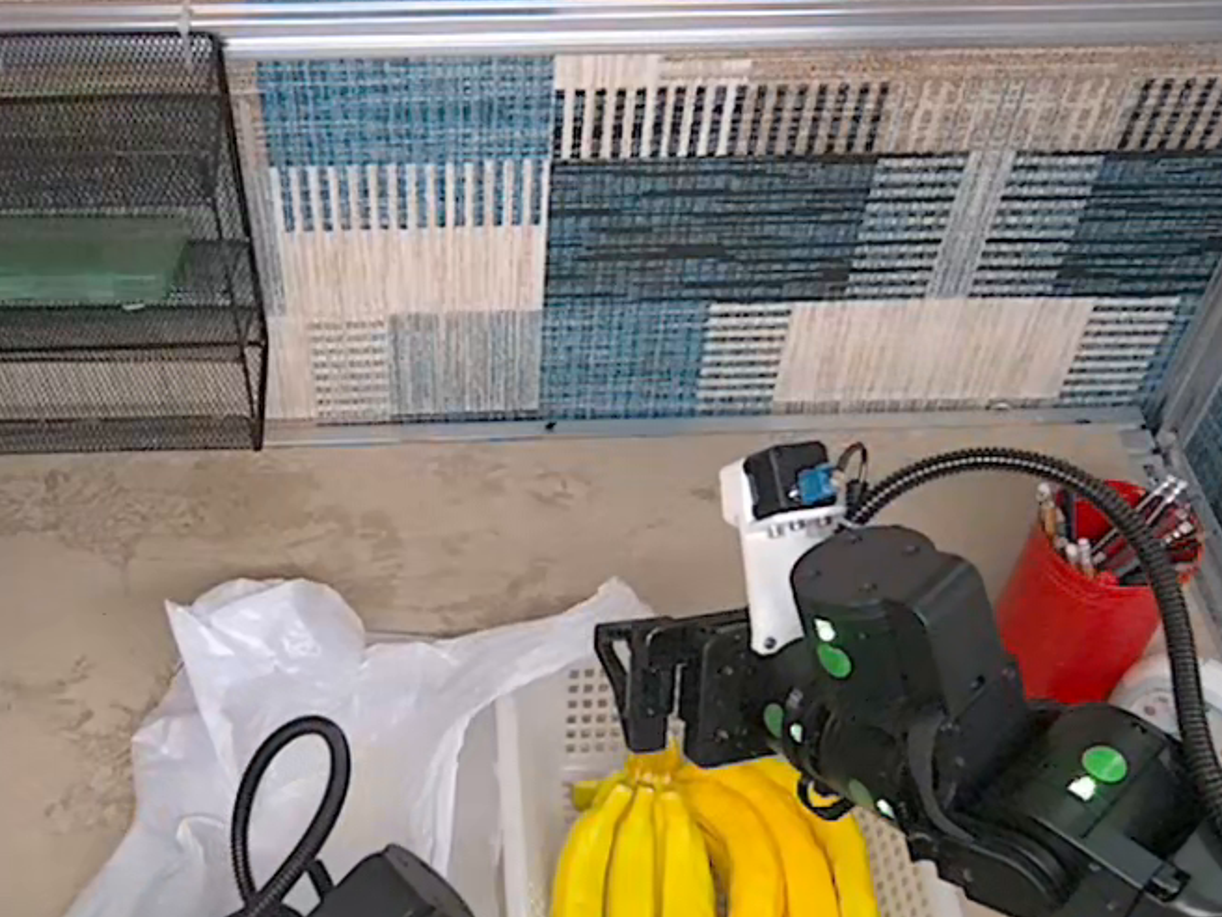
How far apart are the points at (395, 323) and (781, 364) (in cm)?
33.9
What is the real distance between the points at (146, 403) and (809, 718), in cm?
80.4
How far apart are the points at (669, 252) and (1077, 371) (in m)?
0.40
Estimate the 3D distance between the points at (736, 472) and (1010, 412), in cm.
72.1
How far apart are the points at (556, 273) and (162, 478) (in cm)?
37.9
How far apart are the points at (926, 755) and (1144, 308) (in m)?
0.84
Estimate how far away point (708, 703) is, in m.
0.65
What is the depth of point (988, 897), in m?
0.53
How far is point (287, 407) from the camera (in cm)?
125.1
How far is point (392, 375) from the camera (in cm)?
123.4
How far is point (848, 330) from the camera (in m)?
1.21
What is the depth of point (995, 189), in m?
1.10
